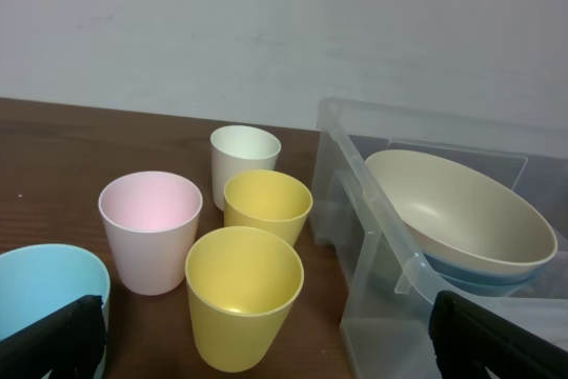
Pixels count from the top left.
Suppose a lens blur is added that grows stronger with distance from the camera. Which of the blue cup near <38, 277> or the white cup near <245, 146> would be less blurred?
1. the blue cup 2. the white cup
1. the blue cup
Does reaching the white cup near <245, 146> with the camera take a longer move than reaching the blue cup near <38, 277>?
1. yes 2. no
1. yes
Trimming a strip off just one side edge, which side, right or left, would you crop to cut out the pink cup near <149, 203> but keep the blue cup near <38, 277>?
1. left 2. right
2. right
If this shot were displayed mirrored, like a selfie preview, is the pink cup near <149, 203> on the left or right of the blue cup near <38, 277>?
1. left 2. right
1. left
